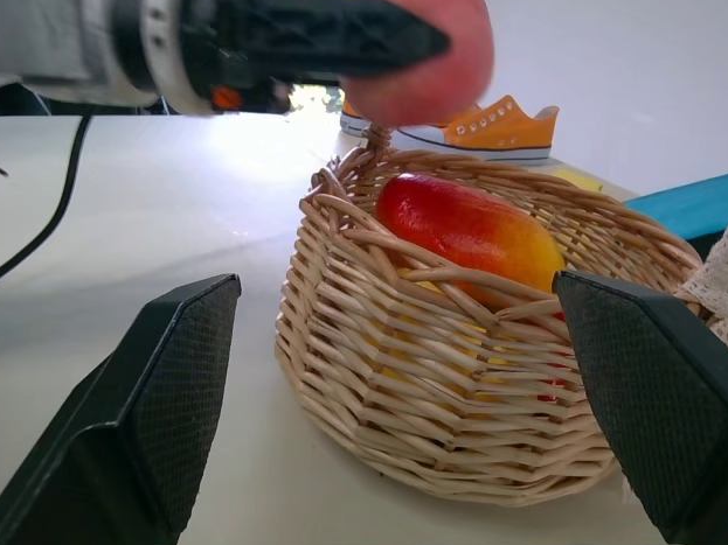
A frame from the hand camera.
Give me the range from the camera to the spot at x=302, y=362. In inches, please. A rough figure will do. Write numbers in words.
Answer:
eight inches
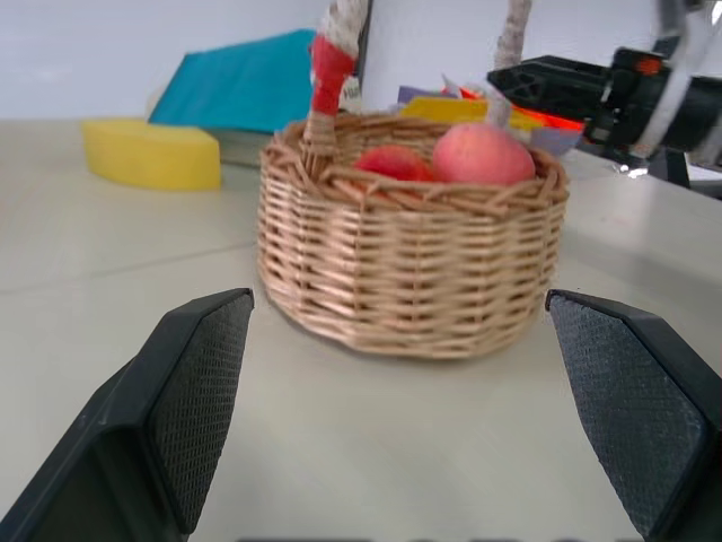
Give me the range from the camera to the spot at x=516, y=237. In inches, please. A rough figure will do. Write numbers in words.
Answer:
nine inches
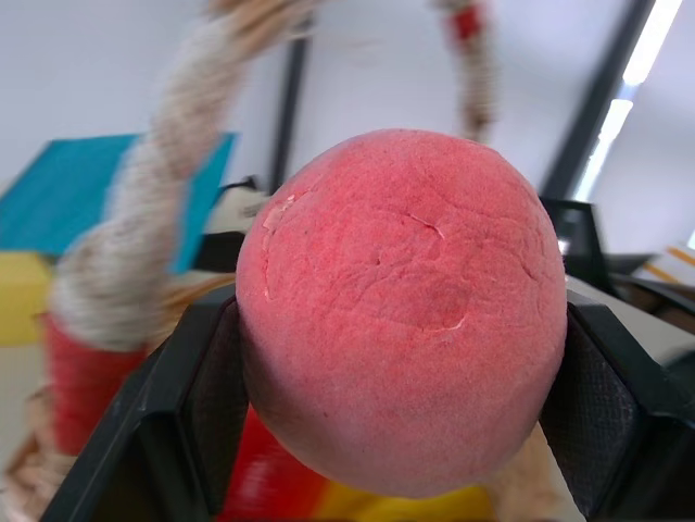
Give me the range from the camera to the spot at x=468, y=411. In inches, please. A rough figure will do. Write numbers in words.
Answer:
three inches
